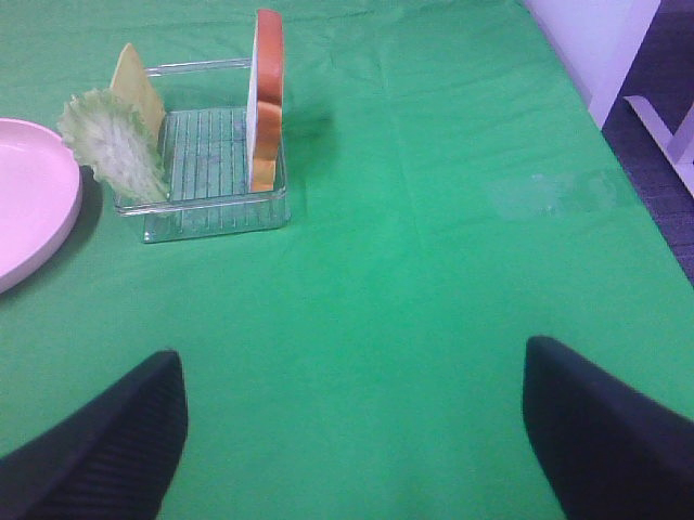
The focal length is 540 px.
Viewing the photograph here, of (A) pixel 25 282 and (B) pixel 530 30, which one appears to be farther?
(B) pixel 530 30

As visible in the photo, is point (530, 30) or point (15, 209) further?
point (530, 30)

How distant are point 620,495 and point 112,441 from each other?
79mm

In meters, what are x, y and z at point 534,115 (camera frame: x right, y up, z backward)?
(0.189, 0.127, -0.552)

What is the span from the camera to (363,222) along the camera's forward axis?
0.463 metres

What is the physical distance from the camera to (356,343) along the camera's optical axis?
39.0 cm

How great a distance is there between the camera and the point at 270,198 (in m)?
0.431

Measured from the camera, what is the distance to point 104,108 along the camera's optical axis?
1.358 feet

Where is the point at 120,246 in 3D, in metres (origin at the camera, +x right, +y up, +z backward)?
(-0.186, -0.005, -0.448)

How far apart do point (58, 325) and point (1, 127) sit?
0.731 ft

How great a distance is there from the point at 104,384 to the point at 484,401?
0.257 metres

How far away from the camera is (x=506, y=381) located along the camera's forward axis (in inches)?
14.65

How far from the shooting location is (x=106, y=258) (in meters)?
0.440

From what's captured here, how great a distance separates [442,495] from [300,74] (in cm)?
44.8

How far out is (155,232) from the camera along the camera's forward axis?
452 millimetres

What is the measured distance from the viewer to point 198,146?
526mm

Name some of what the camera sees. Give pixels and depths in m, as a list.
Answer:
- cheese slice (137, 81): 0.504 m

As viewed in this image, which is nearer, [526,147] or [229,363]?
[229,363]
